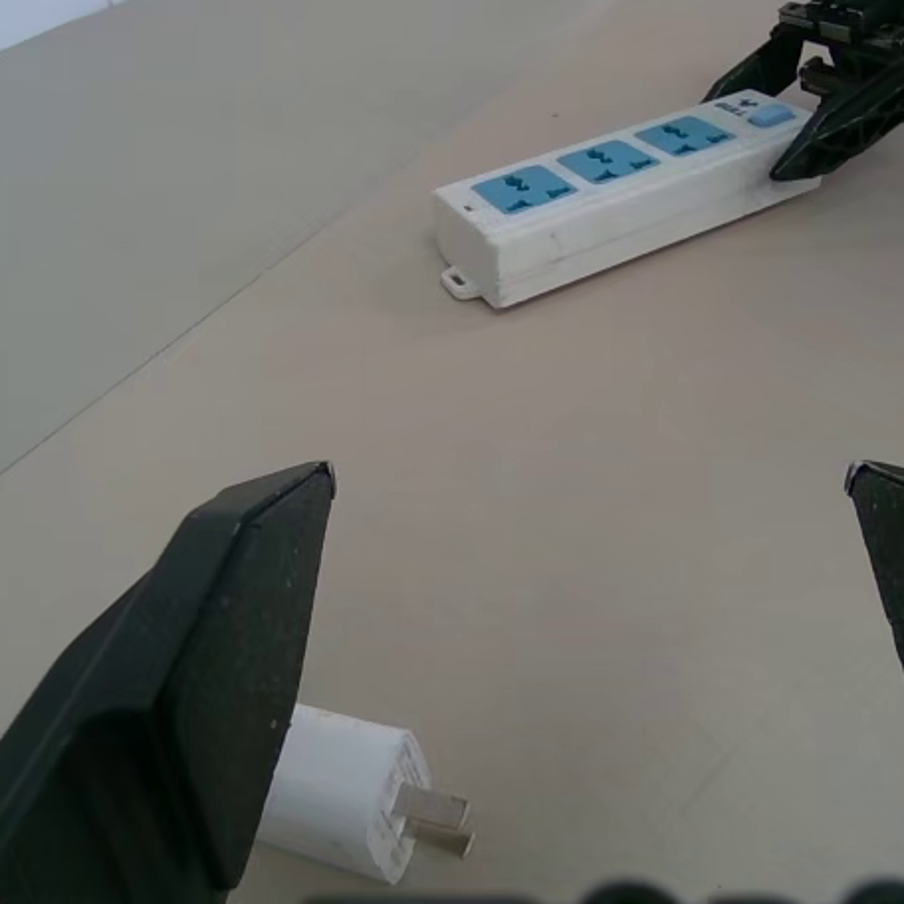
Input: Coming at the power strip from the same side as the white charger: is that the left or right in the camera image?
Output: Left.
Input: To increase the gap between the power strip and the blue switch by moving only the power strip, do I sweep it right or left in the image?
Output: Left.
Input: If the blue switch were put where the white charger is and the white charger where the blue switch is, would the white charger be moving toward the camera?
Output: No.
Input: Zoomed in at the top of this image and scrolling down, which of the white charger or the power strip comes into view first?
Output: The power strip.
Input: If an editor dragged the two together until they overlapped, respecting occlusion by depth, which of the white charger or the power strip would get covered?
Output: The power strip.
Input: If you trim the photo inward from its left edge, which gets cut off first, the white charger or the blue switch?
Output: The white charger.
